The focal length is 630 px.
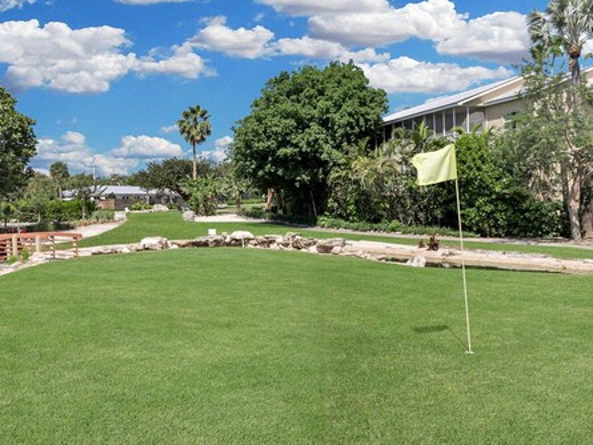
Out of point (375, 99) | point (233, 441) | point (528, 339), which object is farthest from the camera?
point (375, 99)

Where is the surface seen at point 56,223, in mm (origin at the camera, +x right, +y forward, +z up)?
(-16688, 43849, -39)

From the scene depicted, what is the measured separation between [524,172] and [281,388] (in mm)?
23780

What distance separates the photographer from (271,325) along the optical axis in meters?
9.54

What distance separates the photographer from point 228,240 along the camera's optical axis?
954 inches

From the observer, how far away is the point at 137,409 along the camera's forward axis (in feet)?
20.1

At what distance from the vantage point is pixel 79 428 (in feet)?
18.7

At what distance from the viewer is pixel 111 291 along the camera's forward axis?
40.6ft

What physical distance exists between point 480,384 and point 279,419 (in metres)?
2.39

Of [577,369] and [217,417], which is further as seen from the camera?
[577,369]

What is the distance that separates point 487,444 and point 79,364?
15.6 ft

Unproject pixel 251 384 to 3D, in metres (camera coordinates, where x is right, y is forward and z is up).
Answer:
(-0.49, 6.81, -1.73)

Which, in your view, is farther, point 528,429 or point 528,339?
point 528,339

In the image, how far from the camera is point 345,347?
8.45 m

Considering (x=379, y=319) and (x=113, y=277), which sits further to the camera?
(x=113, y=277)

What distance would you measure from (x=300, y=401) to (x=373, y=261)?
13.1m

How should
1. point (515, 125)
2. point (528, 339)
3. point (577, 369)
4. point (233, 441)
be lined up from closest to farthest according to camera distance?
1. point (233, 441)
2. point (577, 369)
3. point (528, 339)
4. point (515, 125)

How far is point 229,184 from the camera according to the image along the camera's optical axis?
6144 centimetres

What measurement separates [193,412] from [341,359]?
239 cm

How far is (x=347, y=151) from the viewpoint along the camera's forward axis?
38138mm

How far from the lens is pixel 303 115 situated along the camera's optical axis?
3813cm

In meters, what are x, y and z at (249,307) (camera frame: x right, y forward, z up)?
(-0.81, 10.99, -1.47)

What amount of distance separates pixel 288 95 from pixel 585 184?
2068 cm
